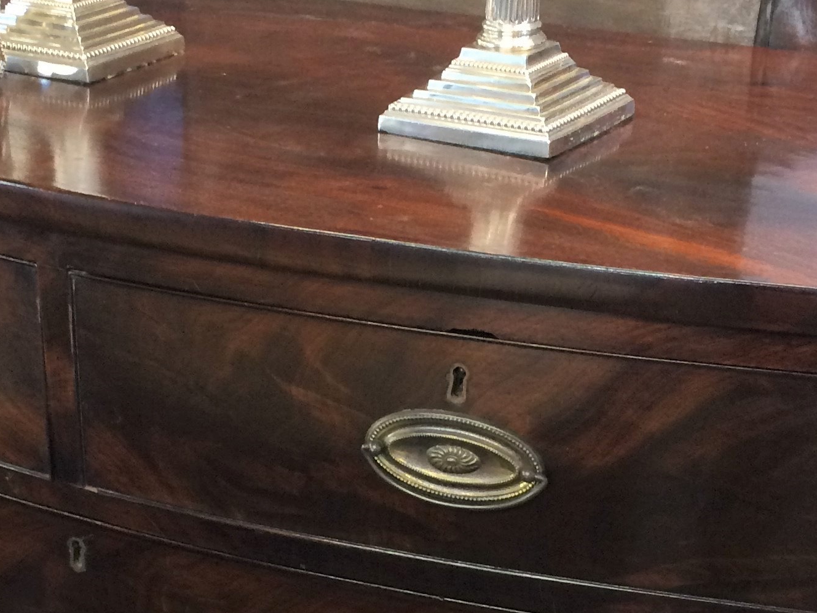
The estimated length of the stepped candlestick base at <511, 104> is 0.16 meters.
The distance from the camera to the stepped candlestick base at <511, 104> is 1.65 meters.
